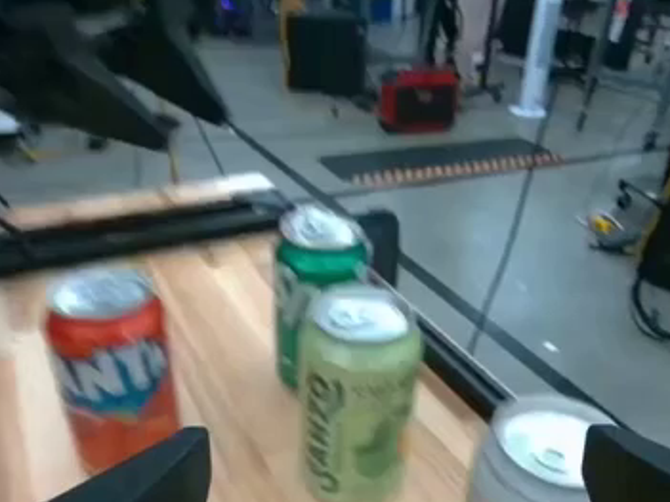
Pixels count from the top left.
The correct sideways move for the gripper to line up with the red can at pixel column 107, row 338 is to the left.
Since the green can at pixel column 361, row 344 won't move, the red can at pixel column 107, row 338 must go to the right in the image to meet it.
